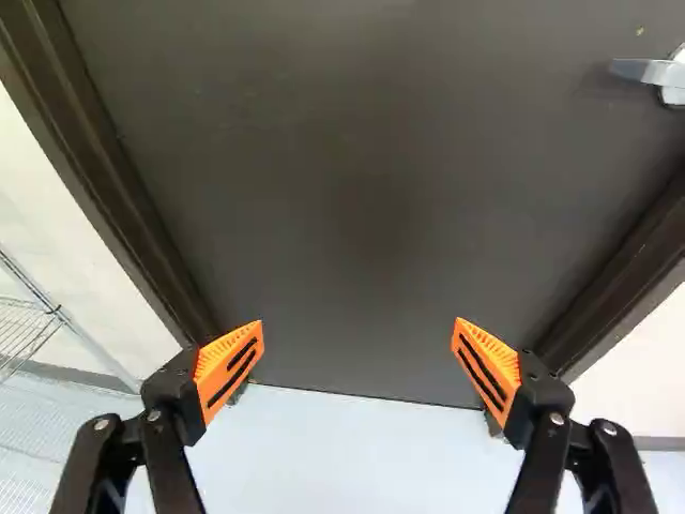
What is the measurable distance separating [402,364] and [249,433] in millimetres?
582

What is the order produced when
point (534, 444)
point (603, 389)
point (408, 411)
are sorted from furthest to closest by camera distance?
point (408, 411)
point (603, 389)
point (534, 444)

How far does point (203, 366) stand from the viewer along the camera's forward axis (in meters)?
0.128

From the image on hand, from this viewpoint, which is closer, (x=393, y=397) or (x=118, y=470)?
(x=118, y=470)

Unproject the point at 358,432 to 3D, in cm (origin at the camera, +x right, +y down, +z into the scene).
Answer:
(2.1, 56.6, 88.1)

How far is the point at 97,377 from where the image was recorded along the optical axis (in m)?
0.993

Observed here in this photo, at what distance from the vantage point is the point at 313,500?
29.24 inches

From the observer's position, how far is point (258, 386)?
1.005 m

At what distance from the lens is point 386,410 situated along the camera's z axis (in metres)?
0.934

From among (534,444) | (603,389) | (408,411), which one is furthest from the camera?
(408,411)

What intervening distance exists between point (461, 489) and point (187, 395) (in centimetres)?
98.1

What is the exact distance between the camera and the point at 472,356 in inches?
6.17

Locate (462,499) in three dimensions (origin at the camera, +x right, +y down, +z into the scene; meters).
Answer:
(0.328, 0.684, 0.743)

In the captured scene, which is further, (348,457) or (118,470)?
(348,457)

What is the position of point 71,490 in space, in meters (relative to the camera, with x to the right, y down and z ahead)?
(-0.089, 0.071, 0.076)

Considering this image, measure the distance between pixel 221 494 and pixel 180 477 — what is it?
3.164 feet

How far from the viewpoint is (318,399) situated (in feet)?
3.162

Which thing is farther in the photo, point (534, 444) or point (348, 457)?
point (348, 457)

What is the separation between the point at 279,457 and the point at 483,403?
72.1cm

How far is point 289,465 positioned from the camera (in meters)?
0.809

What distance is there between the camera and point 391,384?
35.23 inches

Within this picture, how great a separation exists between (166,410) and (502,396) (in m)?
0.152

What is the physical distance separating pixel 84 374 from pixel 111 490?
4.545 ft
